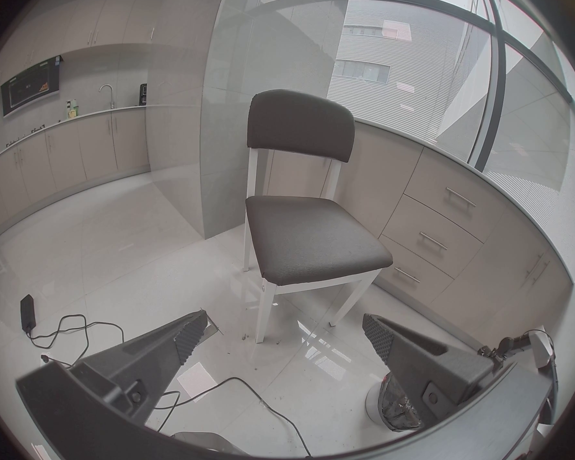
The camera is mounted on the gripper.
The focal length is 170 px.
The Euclidean distance from the surface at x=149, y=285 to the surface at x=297, y=251 measures 0.742 m.
The Euclidean distance from the surface at x=312, y=110 to the surface at x=413, y=182 measures 0.511 m.
The Euclidean distance from the surface at x=305, y=316 to the surface at x=154, y=143 measures 1.655 m.
The image puts the surface at x=312, y=110 at a depth of 0.473 m.
